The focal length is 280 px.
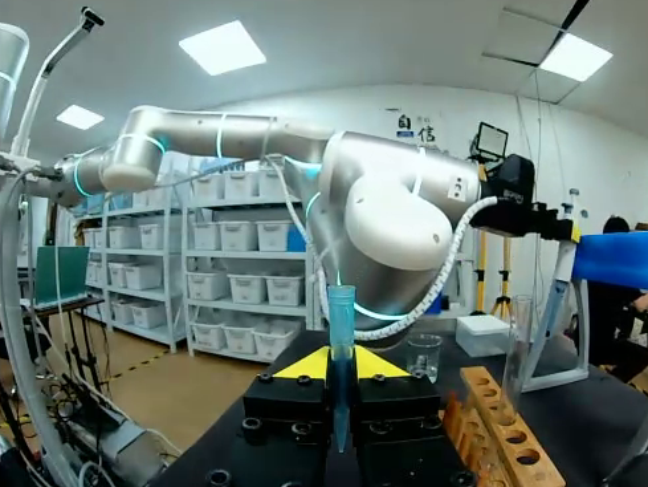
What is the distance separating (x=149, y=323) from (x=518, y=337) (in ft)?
10.12

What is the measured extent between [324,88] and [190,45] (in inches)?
55.93

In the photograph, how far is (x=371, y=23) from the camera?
1.58 meters

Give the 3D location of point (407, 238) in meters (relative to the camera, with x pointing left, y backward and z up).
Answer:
(-0.068, -0.223, 0.005)

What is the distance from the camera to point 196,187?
2.25 meters

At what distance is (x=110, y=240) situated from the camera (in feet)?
8.25

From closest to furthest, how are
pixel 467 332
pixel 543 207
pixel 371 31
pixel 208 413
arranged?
pixel 543 207 → pixel 467 332 → pixel 208 413 → pixel 371 31

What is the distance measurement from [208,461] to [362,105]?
2.79 metres

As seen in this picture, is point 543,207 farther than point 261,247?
No

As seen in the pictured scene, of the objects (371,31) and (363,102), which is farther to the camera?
(363,102)

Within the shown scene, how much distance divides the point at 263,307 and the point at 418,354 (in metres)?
1.79

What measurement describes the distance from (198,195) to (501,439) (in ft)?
8.21

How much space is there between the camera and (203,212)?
8.683 feet

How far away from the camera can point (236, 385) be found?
1758 mm

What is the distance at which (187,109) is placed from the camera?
9.308 ft

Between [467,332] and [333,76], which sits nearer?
[467,332]

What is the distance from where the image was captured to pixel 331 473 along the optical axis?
0.763 feet

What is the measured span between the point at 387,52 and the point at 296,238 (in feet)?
5.72

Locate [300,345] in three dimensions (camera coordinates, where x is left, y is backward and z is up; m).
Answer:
(0.063, -0.676, -0.258)

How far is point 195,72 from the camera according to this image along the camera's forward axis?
214.0 centimetres

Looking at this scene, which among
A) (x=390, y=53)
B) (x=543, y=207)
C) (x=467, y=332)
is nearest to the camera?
(x=543, y=207)

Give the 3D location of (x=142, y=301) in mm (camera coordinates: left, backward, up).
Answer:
(2052, -2616, -636)

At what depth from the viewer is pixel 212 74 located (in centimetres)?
219.1
